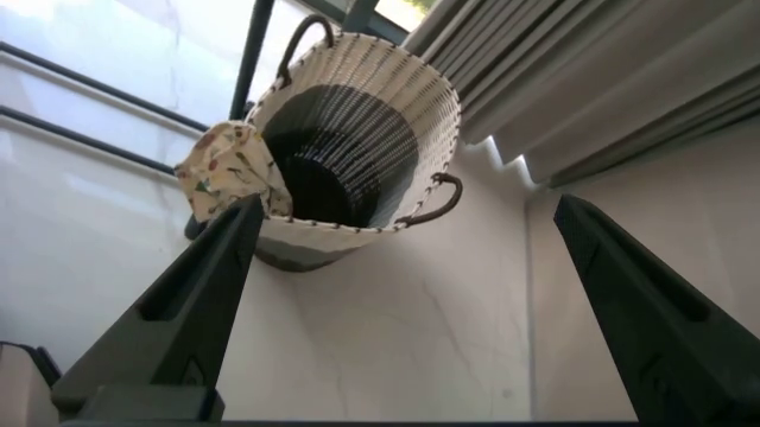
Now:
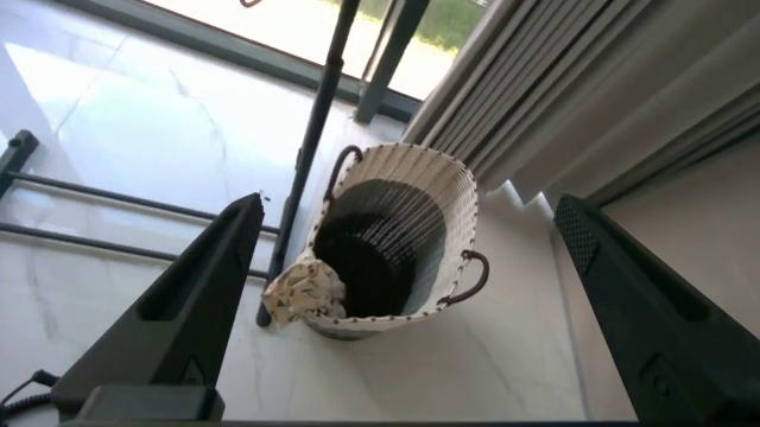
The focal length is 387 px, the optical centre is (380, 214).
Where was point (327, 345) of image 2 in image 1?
[265, 273]
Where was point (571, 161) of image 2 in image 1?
[561, 123]
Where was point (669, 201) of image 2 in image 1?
[655, 176]
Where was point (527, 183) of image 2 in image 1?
[511, 141]
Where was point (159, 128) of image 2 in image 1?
out of view
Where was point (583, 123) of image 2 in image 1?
[582, 80]
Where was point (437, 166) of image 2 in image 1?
[420, 82]
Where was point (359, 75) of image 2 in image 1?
out of view
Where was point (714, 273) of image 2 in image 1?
[689, 252]
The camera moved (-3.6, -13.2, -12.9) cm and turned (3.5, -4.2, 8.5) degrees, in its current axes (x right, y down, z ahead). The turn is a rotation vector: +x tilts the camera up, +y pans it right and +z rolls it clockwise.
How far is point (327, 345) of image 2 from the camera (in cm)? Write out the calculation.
Same point in image 1: (265, 273)
Lens distortion: small
Corrected for the turn = (265, 273) rotated by (-3.5, 4.2, -8.5) degrees = (306, 310)
Shift in y = 310 - 345 = -35 px
Pixels from centre = 310 - 214 = 96 px
Depth = (focal length * move down - pixels from centre * move ahead) / shift = (387 * (-13.2) - 96 * (-12.9)) / (-35) = (-5108.4 - (-1238.4)) / (-35) = -3870 / (-35) = 110.6 cm
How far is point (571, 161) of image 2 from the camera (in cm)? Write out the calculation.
Same point in image 1: (561, 123)
Lens distortion: small
Corrected for the turn = (561, 123) rotated by (-3.5, 4.2, -8.5) degrees = (579, 116)
Shift in y = 116 - 161 = -45 px
Pixels from centre = 116 - 214 = -98 px
Depth = (focal length * move down - pixels from centre * move ahead) / shift = (387 * (-13.2) - (-98) * (-12.9)) / (-45) = (-5108.4 - 1264.2) / (-45) = -6372.6 / (-45) = 141.6 cm
